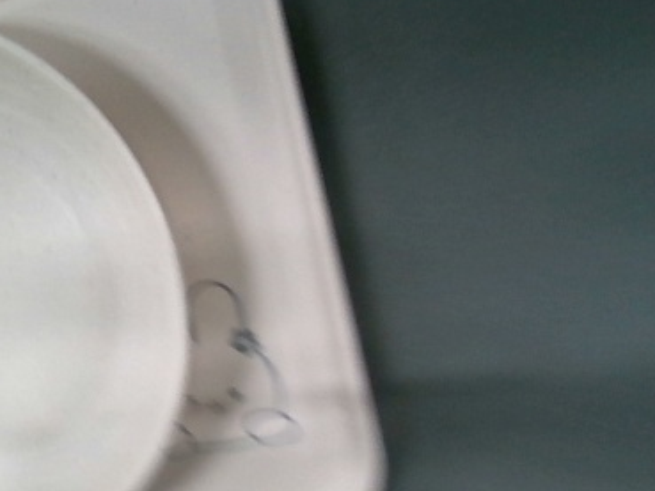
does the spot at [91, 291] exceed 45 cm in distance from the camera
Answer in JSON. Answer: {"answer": false}
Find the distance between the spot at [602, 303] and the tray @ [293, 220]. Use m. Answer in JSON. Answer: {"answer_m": 0.103}
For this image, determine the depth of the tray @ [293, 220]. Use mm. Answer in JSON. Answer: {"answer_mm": 234}
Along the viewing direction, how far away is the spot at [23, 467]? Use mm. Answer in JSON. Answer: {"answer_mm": 263}
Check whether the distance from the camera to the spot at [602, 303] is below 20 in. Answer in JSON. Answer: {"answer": true}
